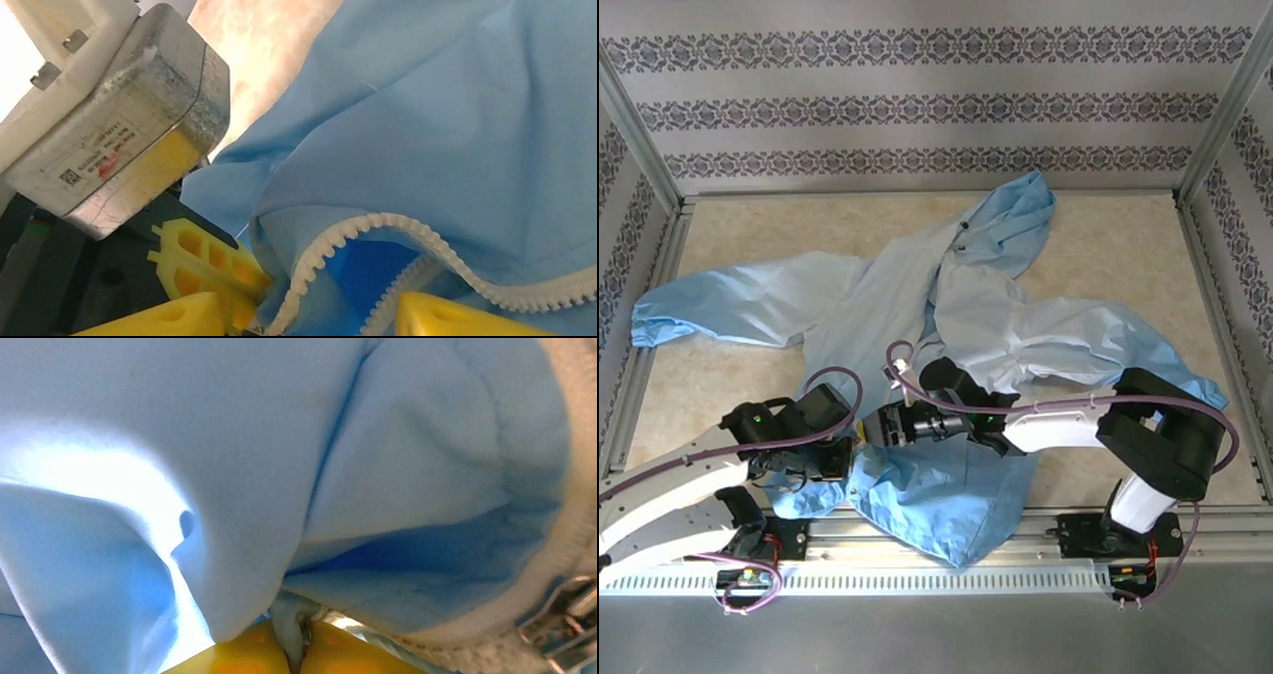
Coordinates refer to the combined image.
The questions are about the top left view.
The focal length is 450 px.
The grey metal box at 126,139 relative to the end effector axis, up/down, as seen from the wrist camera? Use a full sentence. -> In the wrist camera image, the vertical offset of the grey metal box at 126,139 from the gripper's pointing line is 3.5 cm up.
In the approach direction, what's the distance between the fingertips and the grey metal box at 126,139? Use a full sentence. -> Projected onto the approach axis, the distance from the fingertips to the grey metal box at 126,139 comes to 1.1 cm.
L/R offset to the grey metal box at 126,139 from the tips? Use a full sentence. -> The arm's lateral step to align the jaws with the grey metal box at 126,139 is 3.6 cm to the left.
